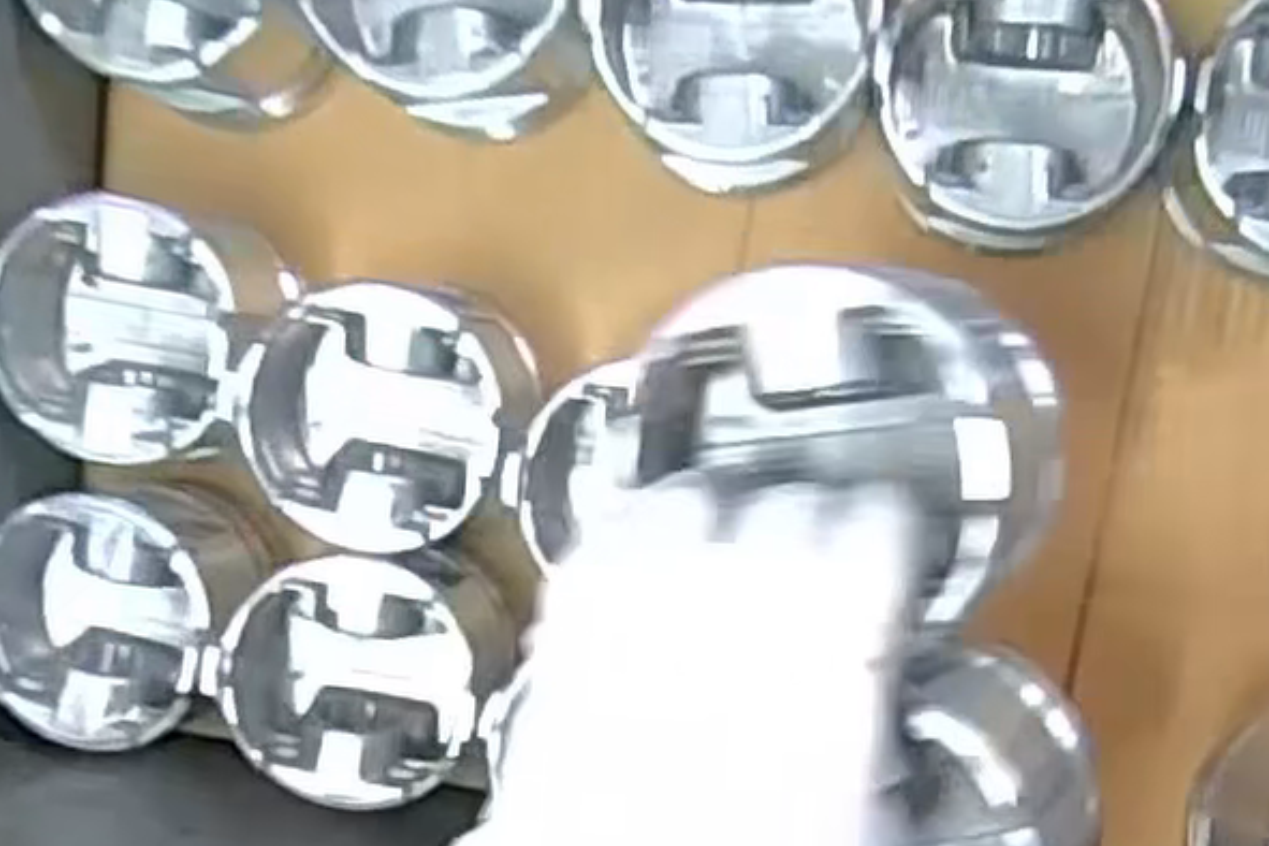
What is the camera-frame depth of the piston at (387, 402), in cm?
59.6
